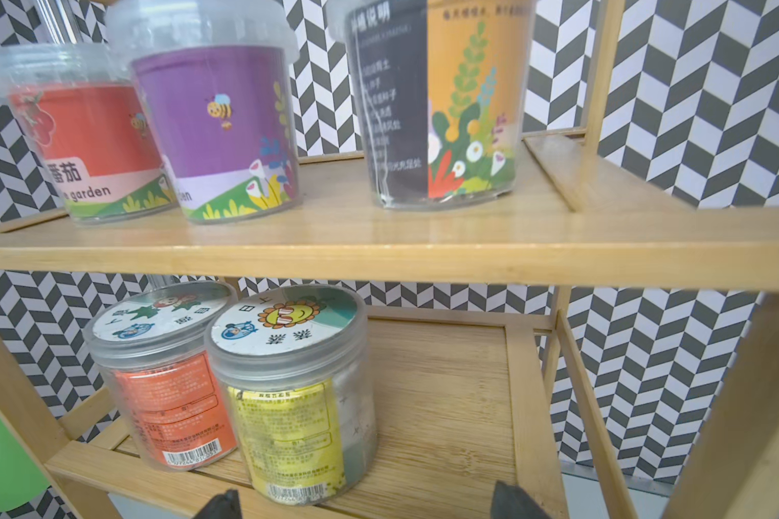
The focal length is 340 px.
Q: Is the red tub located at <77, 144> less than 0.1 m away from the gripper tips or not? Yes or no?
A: no
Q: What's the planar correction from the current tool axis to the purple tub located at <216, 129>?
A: left by 0.046 m and up by 0.087 m
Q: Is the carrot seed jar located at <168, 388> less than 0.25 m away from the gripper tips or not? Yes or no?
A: yes
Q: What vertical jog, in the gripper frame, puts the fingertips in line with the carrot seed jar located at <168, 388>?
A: down by 0.032 m
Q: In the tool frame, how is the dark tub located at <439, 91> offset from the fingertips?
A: right by 0.025 m, up by 0.095 m and forward by 0.046 m
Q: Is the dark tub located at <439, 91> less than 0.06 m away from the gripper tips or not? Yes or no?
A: no
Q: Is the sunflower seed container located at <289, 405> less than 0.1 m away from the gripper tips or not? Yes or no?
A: yes
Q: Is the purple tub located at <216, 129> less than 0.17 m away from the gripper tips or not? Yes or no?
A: yes
